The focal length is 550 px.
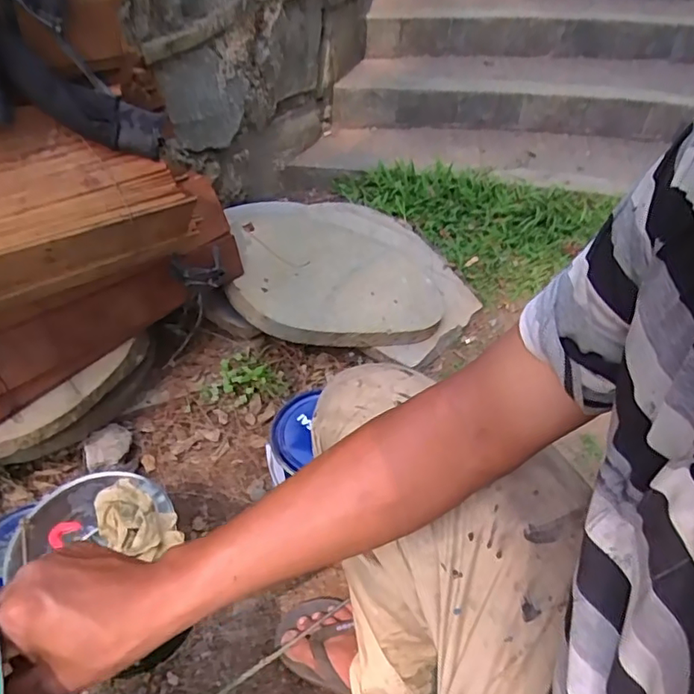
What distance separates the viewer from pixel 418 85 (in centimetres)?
204.0

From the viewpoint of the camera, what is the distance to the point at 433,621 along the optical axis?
0.45 meters

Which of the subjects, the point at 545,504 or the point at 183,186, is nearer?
the point at 545,504

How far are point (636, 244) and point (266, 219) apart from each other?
1.08 metres

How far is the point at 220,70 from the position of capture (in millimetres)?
1370

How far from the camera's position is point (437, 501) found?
397 mm

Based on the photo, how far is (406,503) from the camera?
0.39 metres

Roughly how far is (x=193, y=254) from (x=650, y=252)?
0.87 metres

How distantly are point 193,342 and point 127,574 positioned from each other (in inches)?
29.69

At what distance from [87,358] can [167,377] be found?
19.2 cm

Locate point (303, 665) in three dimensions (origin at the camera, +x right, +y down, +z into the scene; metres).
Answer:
(-0.058, 0.426, 0.734)

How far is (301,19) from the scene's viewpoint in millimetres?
1680

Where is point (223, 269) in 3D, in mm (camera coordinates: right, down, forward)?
(-234, -146, 1039)

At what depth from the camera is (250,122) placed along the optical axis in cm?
147.2

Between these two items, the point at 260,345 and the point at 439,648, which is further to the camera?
the point at 260,345

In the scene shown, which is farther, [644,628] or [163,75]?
[163,75]

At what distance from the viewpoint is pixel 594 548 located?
27.8 cm

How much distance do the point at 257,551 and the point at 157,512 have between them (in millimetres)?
351

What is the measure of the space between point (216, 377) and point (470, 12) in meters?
2.19

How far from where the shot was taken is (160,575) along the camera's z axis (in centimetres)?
37.2

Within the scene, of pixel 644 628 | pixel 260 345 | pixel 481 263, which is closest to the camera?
pixel 644 628

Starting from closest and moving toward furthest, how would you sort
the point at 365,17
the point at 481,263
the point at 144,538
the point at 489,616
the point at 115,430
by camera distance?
the point at 489,616
the point at 144,538
the point at 115,430
the point at 481,263
the point at 365,17

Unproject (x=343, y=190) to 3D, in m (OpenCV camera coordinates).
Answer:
(-0.010, -0.462, 1.622)
